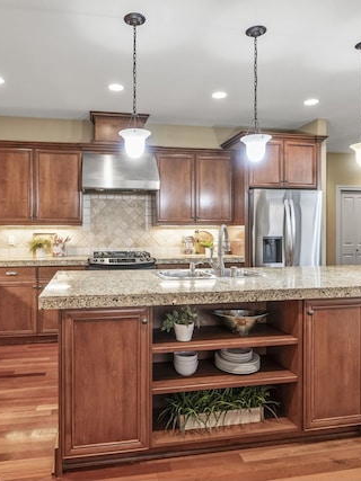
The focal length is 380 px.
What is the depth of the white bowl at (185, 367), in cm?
215.2
